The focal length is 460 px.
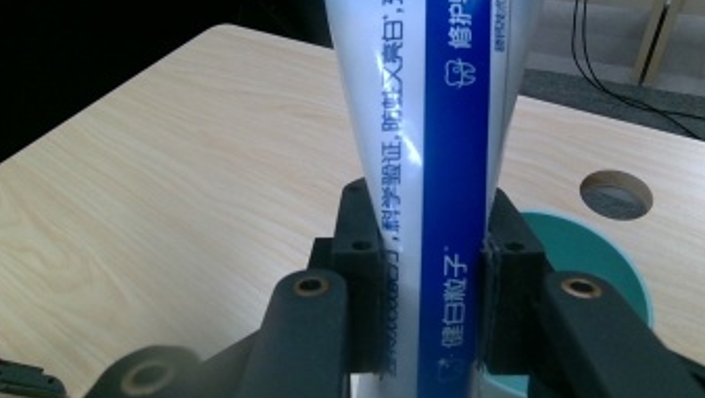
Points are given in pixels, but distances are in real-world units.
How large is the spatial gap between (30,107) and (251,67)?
0.787m

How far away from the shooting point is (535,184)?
1.135 feet

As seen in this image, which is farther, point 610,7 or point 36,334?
point 610,7

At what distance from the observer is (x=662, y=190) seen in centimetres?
31.9

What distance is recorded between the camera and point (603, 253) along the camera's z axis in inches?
7.58

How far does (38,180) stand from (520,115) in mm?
476

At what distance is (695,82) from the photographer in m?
1.328

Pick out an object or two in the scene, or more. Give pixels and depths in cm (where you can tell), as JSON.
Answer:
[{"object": "tube", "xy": [439, 146]}, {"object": "teal cup", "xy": [595, 255], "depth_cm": 19.7}]

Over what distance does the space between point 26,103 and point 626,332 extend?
4.132 ft

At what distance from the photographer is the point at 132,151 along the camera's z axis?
474 millimetres

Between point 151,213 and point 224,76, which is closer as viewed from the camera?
point 151,213

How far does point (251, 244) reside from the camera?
36.1 centimetres

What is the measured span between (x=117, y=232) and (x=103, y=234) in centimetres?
1.3

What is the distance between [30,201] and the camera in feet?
1.482

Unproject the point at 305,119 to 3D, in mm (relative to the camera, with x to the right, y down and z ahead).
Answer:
(-46, -79, 456)

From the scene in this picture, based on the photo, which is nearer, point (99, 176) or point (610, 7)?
point (99, 176)

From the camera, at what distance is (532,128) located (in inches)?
15.26

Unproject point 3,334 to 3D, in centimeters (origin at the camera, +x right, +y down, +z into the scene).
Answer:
(-25.7, 10.0, 35.1)
